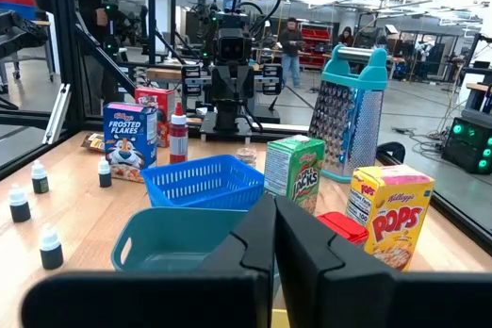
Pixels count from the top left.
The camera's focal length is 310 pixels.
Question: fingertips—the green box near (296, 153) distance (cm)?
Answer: 26.2

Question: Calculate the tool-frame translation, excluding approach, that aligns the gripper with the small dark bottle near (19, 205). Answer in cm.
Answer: left: 29.3 / down: 13.2

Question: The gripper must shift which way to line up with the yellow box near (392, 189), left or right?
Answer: right

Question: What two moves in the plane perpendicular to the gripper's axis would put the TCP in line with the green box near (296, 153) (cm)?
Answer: right: 4.7 / down: 6.8

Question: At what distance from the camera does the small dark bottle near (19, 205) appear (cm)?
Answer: 37.6

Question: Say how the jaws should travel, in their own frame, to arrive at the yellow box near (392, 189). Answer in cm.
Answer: right: 13.3 / down: 8.1 / forward: 17.6

